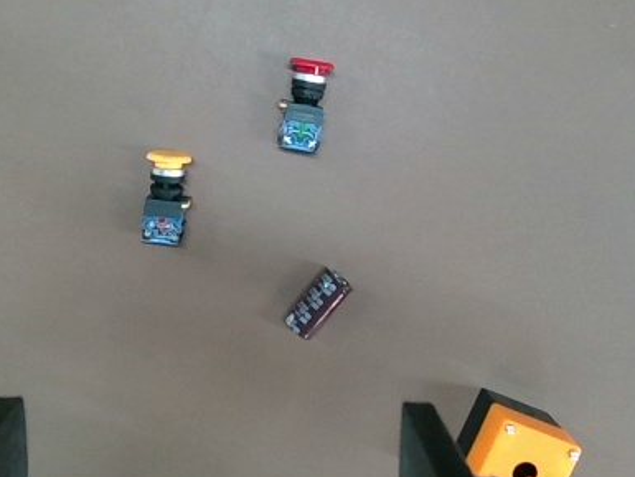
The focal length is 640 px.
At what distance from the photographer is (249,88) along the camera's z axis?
55.3 centimetres

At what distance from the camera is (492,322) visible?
0.611 meters

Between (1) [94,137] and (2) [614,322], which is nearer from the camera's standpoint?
(1) [94,137]

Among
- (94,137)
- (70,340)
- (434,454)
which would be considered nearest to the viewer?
(434,454)

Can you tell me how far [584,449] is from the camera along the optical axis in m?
0.642

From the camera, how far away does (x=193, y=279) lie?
58.5cm

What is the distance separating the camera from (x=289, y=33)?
0.546m

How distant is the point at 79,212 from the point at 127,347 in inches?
5.29

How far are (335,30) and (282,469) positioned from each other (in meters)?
0.412

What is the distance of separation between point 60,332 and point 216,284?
15.5 cm

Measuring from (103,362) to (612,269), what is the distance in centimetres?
47.8

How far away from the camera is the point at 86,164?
557 millimetres

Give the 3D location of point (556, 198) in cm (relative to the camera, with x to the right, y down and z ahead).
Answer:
(21.3, -3.7, 59.1)

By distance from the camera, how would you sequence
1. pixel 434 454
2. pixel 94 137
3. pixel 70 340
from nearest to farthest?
pixel 434 454 → pixel 94 137 → pixel 70 340

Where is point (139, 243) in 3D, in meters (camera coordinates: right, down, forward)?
(-0.163, 0.004, 0.575)

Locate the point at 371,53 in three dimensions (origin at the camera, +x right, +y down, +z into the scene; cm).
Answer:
(4.7, -16.2, 55.4)

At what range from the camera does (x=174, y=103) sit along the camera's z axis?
1.807 ft

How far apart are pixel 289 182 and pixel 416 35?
17.0cm

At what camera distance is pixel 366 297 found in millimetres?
599

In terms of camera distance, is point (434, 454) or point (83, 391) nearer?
point (434, 454)

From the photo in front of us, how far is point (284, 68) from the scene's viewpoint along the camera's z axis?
0.552 metres

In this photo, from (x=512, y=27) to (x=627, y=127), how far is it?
13.8cm

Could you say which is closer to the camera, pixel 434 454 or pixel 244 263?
pixel 434 454
